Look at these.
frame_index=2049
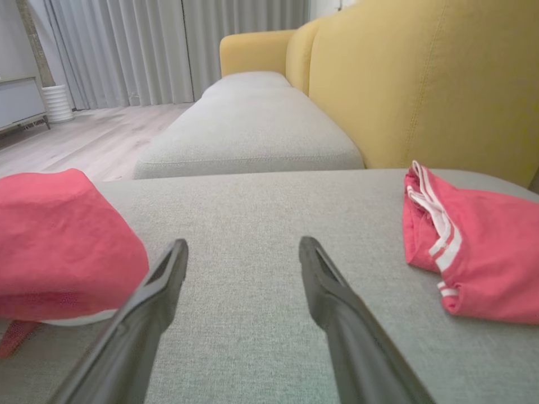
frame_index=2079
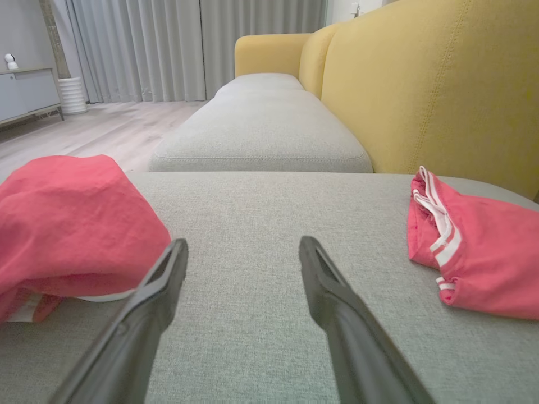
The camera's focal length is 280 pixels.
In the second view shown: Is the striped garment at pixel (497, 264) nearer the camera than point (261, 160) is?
yes

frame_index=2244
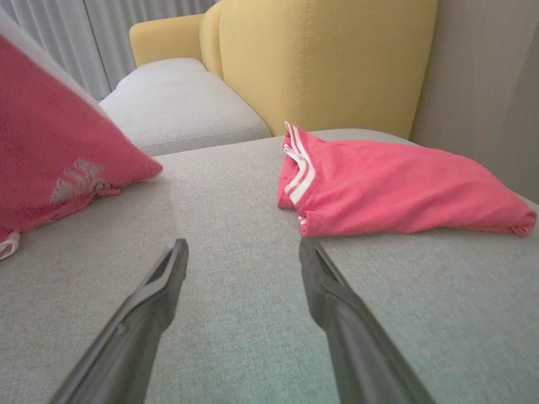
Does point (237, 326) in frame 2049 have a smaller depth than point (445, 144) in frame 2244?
yes

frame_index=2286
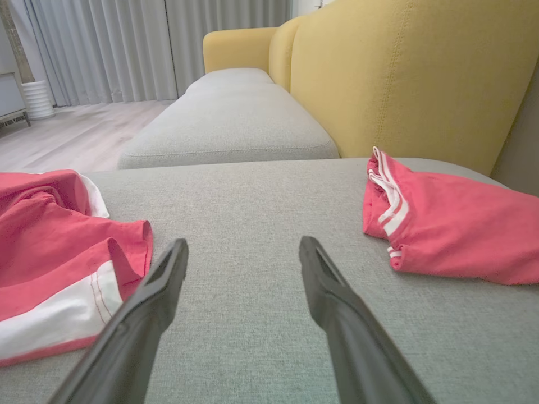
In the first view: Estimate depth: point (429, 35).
508 mm

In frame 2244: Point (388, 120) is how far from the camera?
672 mm

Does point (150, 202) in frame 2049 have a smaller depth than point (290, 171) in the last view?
yes

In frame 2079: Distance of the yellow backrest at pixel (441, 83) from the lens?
539 mm

